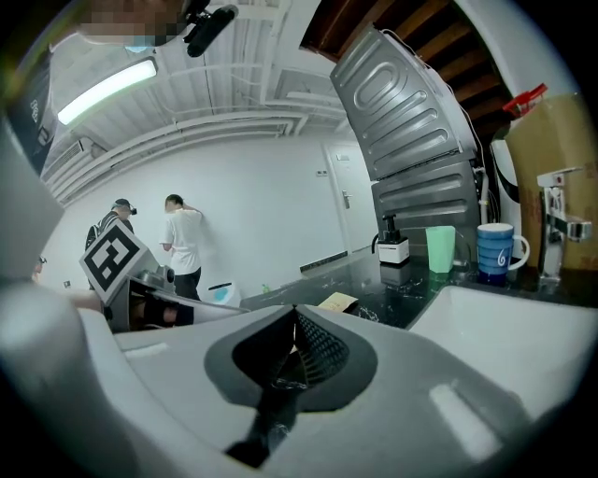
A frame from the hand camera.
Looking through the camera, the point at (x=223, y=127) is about 1.44 meters away.
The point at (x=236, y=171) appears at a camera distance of 1.81 meters.
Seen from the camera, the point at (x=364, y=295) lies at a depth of 0.25 meters.
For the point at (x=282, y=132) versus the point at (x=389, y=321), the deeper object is the point at (x=282, y=132).
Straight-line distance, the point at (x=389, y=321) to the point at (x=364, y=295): 0.08 meters.
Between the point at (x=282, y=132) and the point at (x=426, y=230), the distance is 2.34 meters.
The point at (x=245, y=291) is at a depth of 1.83 meters.
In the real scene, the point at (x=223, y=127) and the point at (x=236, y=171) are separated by 0.62 meters, point to point.
